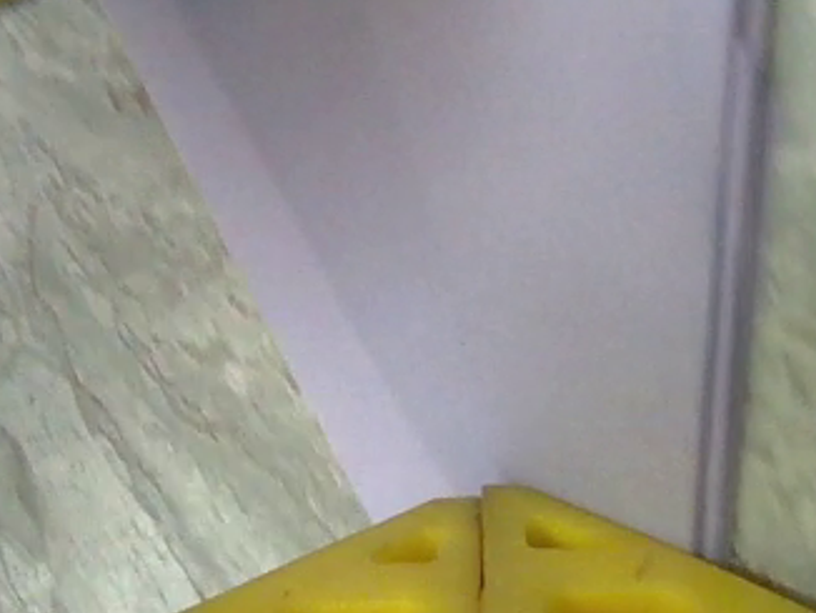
How far is the sheet at pixel [516, 71] beyond where the jaws currently end, along the gripper axis in mm?
7 mm
What's the horizontal offset of the sheet at pixel [516, 71] from the tool tip in this view in mm?
3 mm to the right
